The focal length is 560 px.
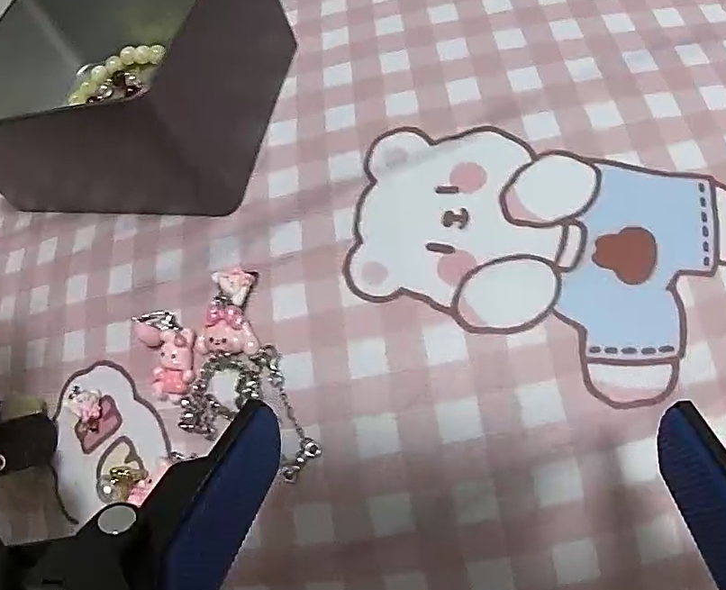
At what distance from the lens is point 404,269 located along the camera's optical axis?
0.179 m

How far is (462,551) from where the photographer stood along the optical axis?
0.471ft

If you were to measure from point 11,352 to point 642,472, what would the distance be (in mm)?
249

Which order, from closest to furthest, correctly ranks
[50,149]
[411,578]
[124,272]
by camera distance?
[411,578]
[50,149]
[124,272]

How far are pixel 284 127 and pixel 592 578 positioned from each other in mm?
193

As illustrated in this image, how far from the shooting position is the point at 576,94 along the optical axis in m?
0.187

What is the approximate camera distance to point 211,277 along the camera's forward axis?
0.647ft

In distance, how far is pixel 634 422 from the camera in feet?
0.469

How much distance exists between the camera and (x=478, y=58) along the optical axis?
20.5 cm

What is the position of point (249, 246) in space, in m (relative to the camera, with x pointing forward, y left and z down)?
(0.198, 0.041, -0.017)

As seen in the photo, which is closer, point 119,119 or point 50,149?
point 119,119

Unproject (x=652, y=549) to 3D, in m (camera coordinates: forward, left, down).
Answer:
(0.129, -0.077, 0.073)

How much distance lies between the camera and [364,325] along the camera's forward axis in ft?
0.576

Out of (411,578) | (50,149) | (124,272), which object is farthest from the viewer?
(124,272)

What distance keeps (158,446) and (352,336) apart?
0.260 feet

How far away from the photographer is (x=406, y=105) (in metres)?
0.204

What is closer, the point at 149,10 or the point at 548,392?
the point at 548,392

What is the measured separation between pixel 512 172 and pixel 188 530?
0.496 ft

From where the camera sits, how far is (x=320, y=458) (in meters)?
0.164

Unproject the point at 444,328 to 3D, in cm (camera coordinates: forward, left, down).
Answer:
(16.9, -2.5, 1.0)

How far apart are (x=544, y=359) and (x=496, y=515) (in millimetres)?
48

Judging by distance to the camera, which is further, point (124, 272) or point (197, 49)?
point (124, 272)

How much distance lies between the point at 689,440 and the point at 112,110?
0.172 metres
